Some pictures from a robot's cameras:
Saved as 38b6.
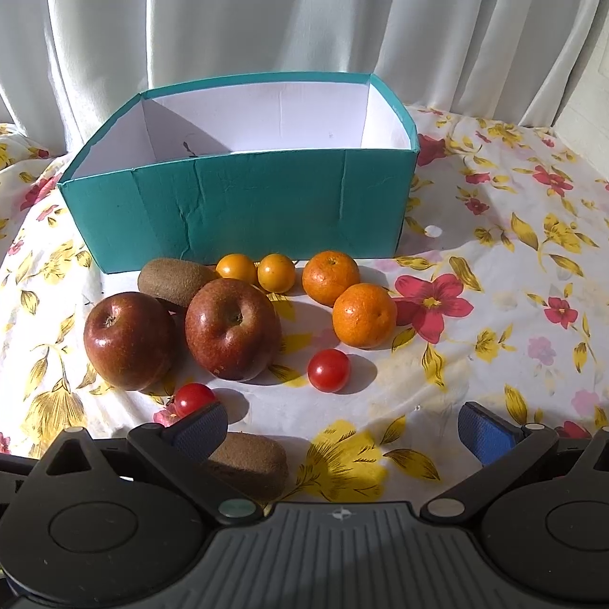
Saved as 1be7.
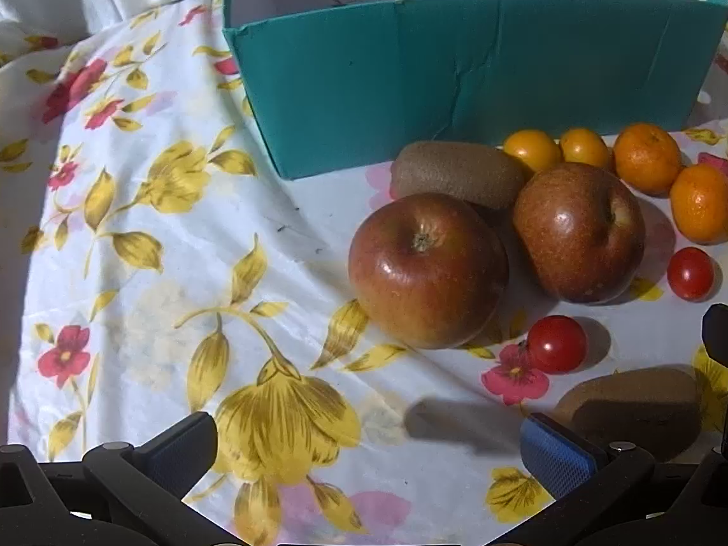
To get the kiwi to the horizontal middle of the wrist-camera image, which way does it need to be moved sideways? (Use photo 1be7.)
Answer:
left
